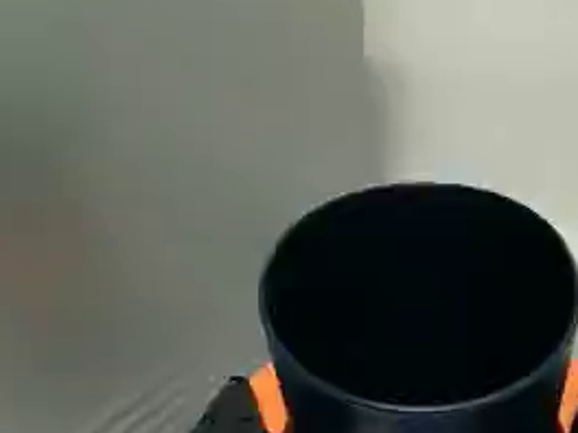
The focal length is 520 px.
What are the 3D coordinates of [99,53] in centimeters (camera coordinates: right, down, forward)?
(-5.9, -5.2, 19.5)

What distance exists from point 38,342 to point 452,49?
0.276 meters

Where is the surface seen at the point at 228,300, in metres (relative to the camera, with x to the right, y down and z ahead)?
(-0.027, 0.041, 0.261)

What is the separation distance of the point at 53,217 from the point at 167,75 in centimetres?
6.4

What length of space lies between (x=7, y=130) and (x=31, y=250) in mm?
39

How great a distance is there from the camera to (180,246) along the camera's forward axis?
0.771 ft

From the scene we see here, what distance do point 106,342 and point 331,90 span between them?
0.521 feet

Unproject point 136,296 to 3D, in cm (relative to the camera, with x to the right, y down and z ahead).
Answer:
(-5.8, 3.2, 22.5)

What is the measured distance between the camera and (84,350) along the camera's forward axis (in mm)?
213

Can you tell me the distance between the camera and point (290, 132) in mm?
268

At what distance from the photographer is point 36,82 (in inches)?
7.23

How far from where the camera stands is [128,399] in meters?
0.232

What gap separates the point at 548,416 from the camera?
0.099 m

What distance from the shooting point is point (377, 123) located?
0.395 metres

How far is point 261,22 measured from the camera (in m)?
0.241

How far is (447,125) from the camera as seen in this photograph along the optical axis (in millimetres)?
355
